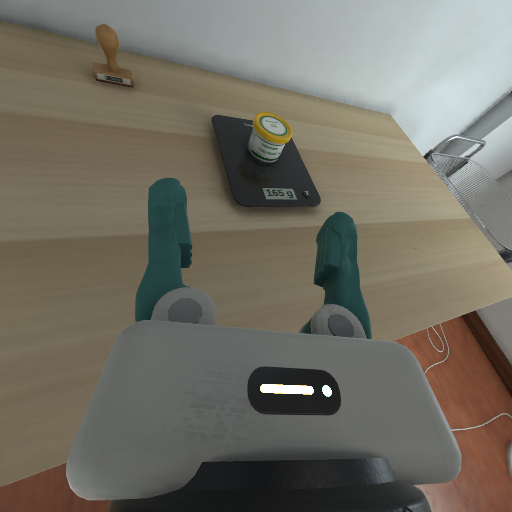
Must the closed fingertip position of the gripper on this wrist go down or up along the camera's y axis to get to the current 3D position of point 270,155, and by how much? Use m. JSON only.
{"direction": "up", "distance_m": 0.154}

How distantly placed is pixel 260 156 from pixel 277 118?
0.072 metres

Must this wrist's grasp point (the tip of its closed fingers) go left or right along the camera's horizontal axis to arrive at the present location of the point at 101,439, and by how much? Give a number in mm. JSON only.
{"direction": "left", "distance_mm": 24}

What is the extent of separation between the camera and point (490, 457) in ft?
3.654

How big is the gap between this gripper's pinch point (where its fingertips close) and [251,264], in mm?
200

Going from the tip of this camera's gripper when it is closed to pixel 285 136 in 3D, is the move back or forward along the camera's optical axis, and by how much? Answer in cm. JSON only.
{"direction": "forward", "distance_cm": 25.1}

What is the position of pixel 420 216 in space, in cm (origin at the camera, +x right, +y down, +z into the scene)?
(39.1, -9.4, 52.9)

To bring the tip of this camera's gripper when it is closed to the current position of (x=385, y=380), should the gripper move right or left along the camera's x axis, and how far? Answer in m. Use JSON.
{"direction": "right", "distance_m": 0.028}

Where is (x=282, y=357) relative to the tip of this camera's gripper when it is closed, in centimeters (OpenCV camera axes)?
(0.5, 4.5, -7.3)

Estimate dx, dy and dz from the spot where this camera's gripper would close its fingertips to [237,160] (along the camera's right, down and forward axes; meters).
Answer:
(-0.033, -0.141, 0.263)

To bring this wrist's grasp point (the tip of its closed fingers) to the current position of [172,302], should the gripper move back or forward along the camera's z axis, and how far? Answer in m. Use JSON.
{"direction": "back", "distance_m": 0.055}

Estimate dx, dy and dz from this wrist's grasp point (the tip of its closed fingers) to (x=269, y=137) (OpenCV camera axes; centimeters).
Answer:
(2.1, -16.8, 23.9)

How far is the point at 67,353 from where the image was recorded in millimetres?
208

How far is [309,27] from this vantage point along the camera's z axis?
50.5cm

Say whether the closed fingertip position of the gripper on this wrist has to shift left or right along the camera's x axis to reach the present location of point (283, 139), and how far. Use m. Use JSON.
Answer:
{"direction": "right", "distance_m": 0.045}

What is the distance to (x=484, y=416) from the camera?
121.5 cm

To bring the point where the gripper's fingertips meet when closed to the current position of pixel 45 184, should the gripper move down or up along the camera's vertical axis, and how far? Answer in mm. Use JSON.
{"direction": "up", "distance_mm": 65}

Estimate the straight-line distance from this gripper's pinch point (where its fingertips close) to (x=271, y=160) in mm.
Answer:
322

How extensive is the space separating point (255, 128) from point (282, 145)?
0.054 metres

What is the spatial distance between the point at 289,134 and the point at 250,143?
0.227ft
